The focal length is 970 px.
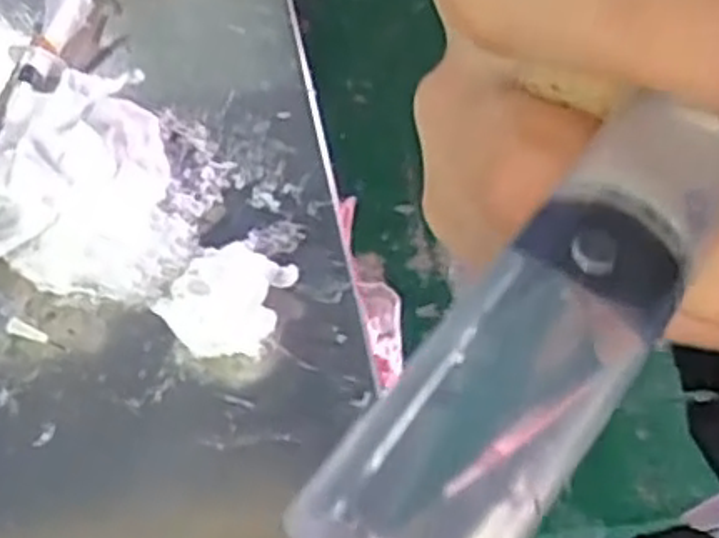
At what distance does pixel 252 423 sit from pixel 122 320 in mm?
75

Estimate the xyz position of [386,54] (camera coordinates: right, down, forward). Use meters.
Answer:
(0.042, -0.348, 1.546)

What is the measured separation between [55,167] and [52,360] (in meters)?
0.08

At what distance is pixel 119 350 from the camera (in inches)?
15.96

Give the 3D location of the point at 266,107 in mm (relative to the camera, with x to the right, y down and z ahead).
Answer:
(-48, -82, 484)

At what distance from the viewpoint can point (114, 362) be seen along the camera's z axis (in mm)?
403

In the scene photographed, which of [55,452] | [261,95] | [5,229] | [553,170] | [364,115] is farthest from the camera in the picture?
[364,115]

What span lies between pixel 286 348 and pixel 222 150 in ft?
0.37

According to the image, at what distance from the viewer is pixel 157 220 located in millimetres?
435

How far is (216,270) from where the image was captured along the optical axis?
39.4cm

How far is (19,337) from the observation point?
404mm

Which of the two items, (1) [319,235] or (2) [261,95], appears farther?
(2) [261,95]

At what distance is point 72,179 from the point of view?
0.40 m

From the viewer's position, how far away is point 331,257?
0.43 meters

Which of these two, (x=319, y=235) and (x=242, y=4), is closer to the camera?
(x=319, y=235)

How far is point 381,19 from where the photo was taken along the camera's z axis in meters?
1.53

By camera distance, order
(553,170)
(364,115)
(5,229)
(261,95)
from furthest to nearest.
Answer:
(364,115), (261,95), (5,229), (553,170)

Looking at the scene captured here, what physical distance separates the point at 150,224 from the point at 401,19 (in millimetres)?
1150

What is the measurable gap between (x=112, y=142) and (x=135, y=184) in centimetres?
2.2

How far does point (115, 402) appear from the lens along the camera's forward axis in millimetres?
394

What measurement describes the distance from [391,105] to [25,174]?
109.5 cm

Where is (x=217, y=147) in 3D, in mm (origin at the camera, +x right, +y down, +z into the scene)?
(-69, -59, 462)

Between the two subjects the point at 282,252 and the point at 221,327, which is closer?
the point at 221,327
